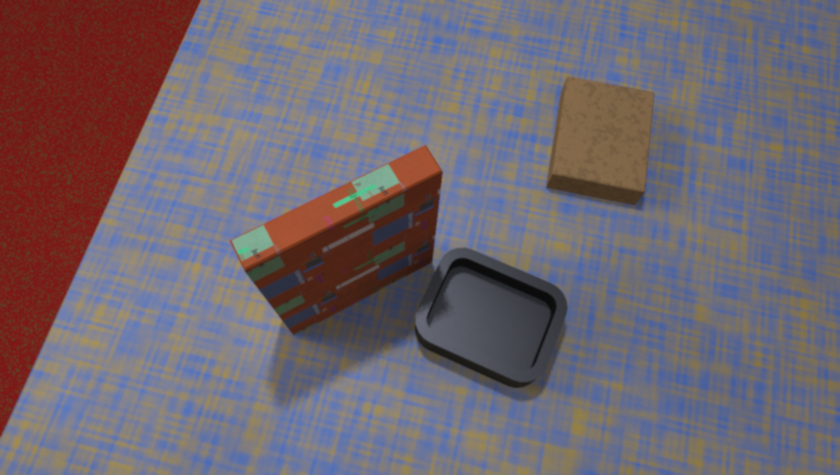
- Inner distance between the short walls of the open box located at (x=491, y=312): 63 millimetres
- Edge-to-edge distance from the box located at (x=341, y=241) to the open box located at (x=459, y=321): 6 millimetres
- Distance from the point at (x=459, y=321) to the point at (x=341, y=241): 112 millimetres
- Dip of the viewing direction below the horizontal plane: 69 degrees
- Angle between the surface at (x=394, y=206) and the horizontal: 90 degrees
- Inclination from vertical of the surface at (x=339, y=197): 90 degrees
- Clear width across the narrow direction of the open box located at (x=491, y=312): 46 millimetres
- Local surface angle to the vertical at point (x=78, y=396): 90 degrees
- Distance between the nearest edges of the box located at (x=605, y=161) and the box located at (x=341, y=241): 86 millimetres
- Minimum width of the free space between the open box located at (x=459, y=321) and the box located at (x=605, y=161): 65 millimetres
